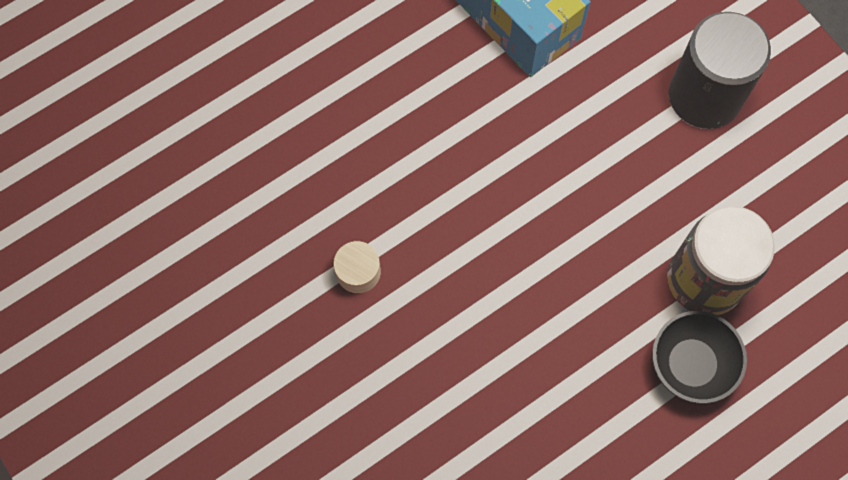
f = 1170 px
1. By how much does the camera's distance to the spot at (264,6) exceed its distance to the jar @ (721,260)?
My estimate is 207 mm.
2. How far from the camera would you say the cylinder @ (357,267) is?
Estimated at 1086 mm.
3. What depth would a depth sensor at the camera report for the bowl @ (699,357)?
I'd estimate 1083 mm.
